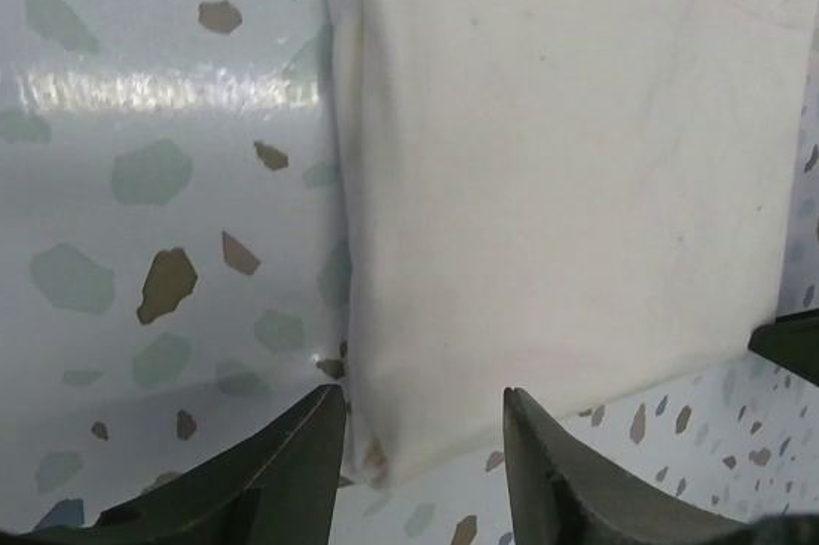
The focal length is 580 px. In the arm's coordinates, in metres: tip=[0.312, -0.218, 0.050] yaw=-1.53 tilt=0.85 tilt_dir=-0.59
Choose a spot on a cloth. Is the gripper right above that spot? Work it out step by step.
Cloth: at (568, 116)
Where the gripper would land: (353, 360)
Gap right in the picture: about 0.090 m
Gap up in the picture: about 0.080 m
Picture right, in the arm's axes = (cos(yaw), sin(yaw)) = (cos(-1.53), sin(-1.53)) = (0.041, -0.999)
Picture up, in the arm's axes = (-sin(yaw), cos(yaw)) = (0.999, 0.041)
Move = gap right * picture right + gap up * picture up = 0.090 * (0.041, -0.999) + 0.080 * (0.999, 0.041) = (0.084, -0.087) m
Target = tip + move = (0.312, -0.218) + (0.084, -0.087) = (0.396, -0.305) m
Length of the move = sqrt(0.084^2 + (-0.087)^2) = 0.121 m
Lined up (within 0.02 m)? 0.121 >= 0.02, so no
